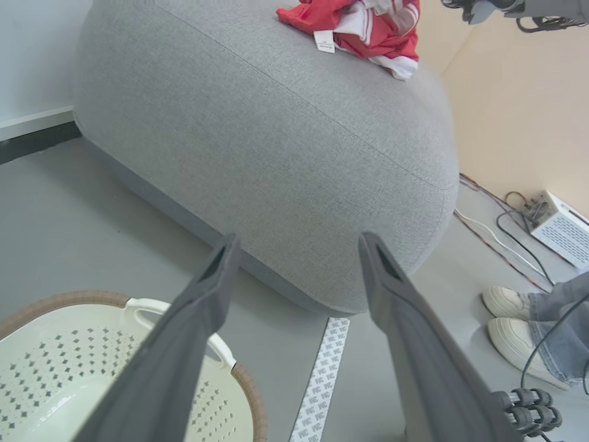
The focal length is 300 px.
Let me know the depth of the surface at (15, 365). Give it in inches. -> 9.1 in
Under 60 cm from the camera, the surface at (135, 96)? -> Yes
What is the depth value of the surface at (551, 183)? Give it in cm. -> 130.3 cm
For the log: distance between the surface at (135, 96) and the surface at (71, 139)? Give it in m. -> 0.281 m
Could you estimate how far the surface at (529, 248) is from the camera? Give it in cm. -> 115.3 cm
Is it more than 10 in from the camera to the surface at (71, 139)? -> Yes
